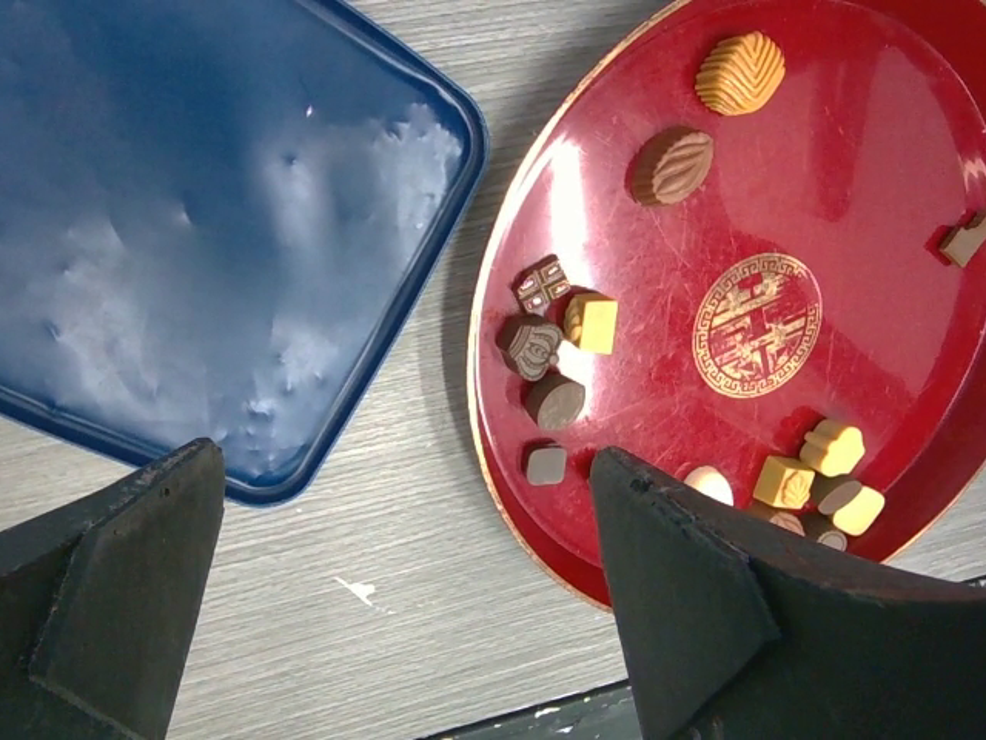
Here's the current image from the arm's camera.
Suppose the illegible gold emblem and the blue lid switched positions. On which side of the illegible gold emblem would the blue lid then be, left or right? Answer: Right.
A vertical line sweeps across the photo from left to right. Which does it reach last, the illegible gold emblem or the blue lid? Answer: The illegible gold emblem.
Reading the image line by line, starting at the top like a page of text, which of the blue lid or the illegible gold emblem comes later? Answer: The illegible gold emblem.
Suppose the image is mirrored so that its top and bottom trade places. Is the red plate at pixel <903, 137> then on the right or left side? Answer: Right.
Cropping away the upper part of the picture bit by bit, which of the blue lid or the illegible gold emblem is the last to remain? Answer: The illegible gold emblem.
